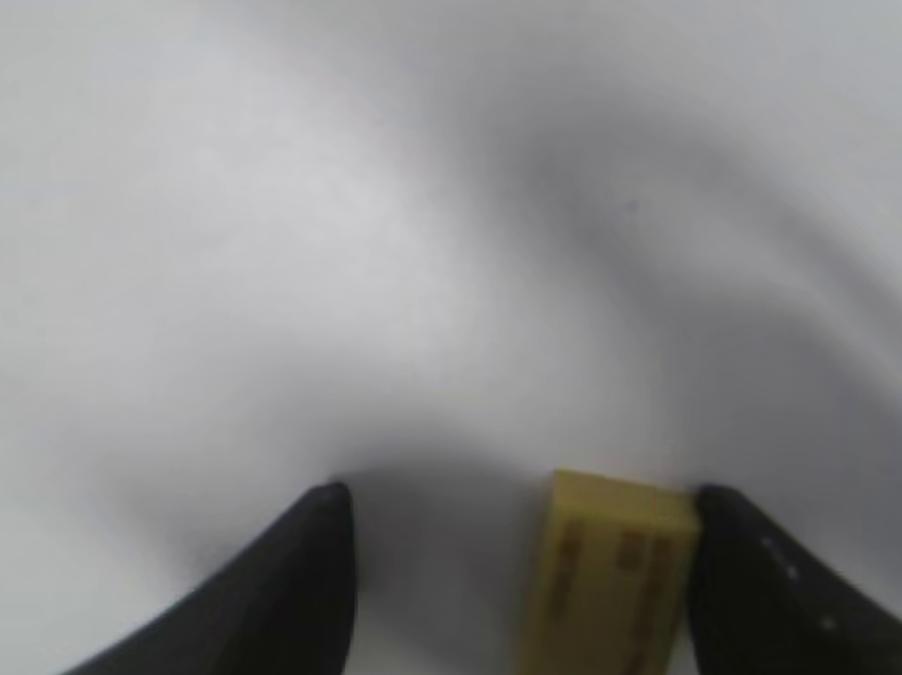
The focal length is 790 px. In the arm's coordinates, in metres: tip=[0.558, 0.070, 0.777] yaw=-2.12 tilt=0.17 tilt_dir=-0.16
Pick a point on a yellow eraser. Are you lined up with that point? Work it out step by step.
Yellow eraser: at (610, 616)
Going straight down, the gripper lands at: (520, 555)
Gap right in the image ≈ 0.014 m
Gap up in the image ≈ -0.003 m
Image right, in the arm's axes = (cos(yaw), sin(yaw)) = (cos(-2.12), sin(-2.12)) = (-0.522, -0.853)
Image up, in the arm's axes = (-sin(yaw), cos(yaw)) = (0.853, -0.522)
Move = gap right × image right + gap up × image up = 0.014 × (-0.522, -0.853) + (-0.003) × (0.853, -0.522) = (-0.010, -0.010) m
Goal = tip + move = (0.558, 0.070) + (-0.010, -0.010) = (0.548, 0.060) m
Distance to move = √((-0.010)² + (-0.010)²) = 0.014 m
Lined up (within 0.02 m)? 0.014 < 0.02, so yes
